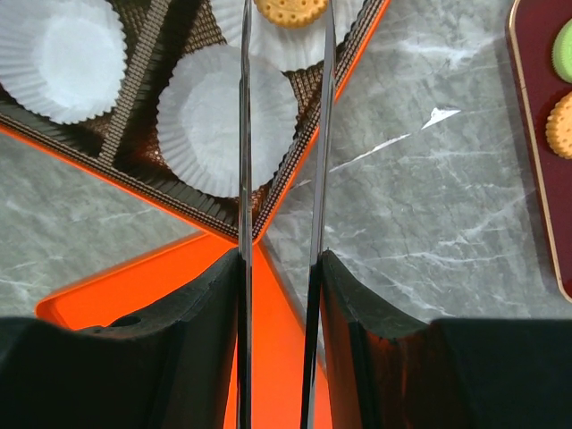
Query: With y pointing up, when moving the mouse from the paper cup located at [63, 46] to the orange cookie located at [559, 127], is the vertical offset negative or positive?
Result: negative
Query: Seen by the camera, which item is not farther right, the orange cookie or the paper cup?
Result: the paper cup
Query: If a printed copy of the photo were rotated by 180 degrees once, where would the paper cup be, left or right?
Result: right
Query: A vertical line starts at the photo's centre and slides sideways. To cross the orange cookie before reaching a side edge, which way should it slide, left or right?
Result: right
